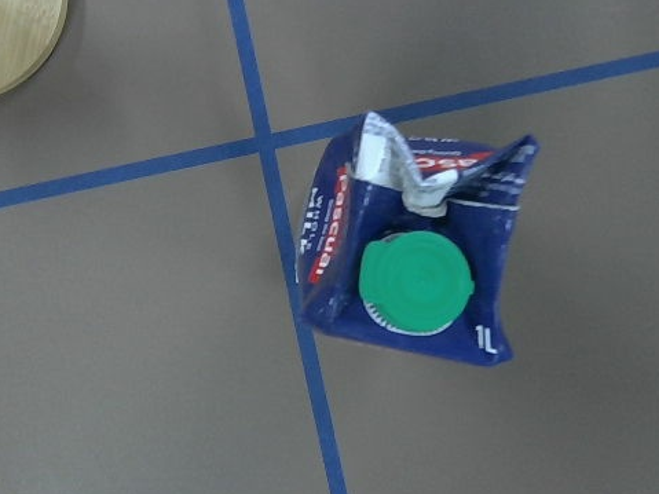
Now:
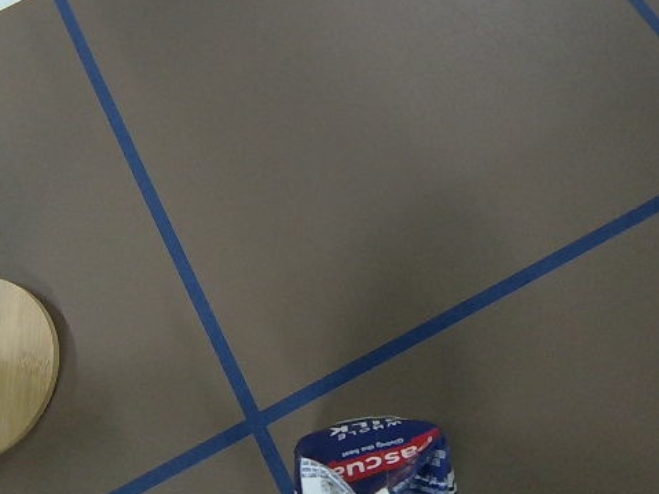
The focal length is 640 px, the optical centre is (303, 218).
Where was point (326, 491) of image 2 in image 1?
[386, 156]
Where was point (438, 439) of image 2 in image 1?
[526, 137]
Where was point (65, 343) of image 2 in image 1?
[75, 1]
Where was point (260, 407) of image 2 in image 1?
[273, 129]
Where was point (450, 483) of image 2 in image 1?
[522, 189]
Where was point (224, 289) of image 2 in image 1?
out of view
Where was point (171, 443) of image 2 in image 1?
[170, 139]
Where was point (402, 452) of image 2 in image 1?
[459, 161]
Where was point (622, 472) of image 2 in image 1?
[618, 289]
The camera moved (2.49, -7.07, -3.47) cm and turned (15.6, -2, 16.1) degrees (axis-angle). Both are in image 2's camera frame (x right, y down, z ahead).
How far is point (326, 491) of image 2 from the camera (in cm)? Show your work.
Match in image 1: (386, 156)
Lens distortion: small
With the camera's turn undone = (386, 156) rotated by (-15.6, 2, -16.1) degrees = (413, 305)
Shift in y = 305 - 491 = -186 px
Pixels from centre = 305 - 218 = 87 px
Depth = (focal length · move down - pixels from centre · move ahead) / shift = (640 · (-7.07) - 87 · (-3.47)) / (-186) = (-4524.8 - (-301.89)) / (-186) = -4222.91 / (-186) = 22.7 cm
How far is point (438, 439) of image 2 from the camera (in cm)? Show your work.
Match in image 1: (526, 137)
Lens distortion: small
With the camera's turn undone = (526, 137) rotated by (-15.6, 2, -16.1) degrees = (542, 248)
Shift in y = 248 - 439 = -191 px
Pixels from centre = 248 - 218 = 30 px
Depth = (focal length · move down - pixels from centre · move ahead) / shift = (640 · (-7.07) - 30 · (-3.47)) / (-191) = (-4524.8 - (-104.1)) / (-191) = -4420.7 / (-191) = 23.1 cm
